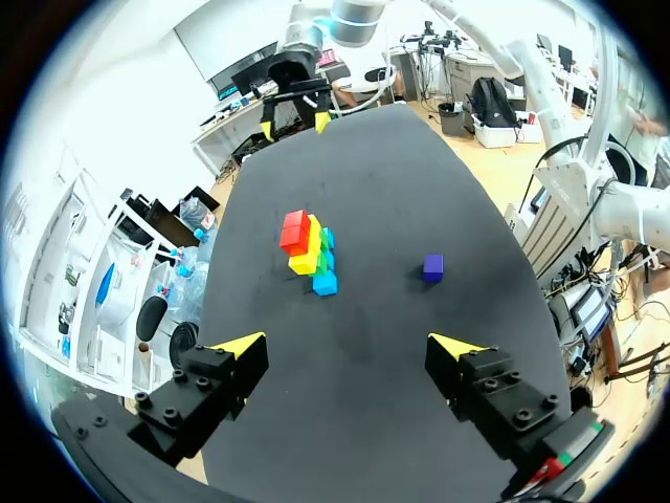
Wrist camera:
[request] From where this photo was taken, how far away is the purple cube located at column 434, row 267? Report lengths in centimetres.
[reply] about 30.3 cm
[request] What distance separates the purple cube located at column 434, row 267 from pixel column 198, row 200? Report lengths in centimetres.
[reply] about 222.6 cm
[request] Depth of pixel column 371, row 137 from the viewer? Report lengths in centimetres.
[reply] about 58.6 cm
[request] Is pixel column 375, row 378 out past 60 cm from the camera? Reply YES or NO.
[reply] NO
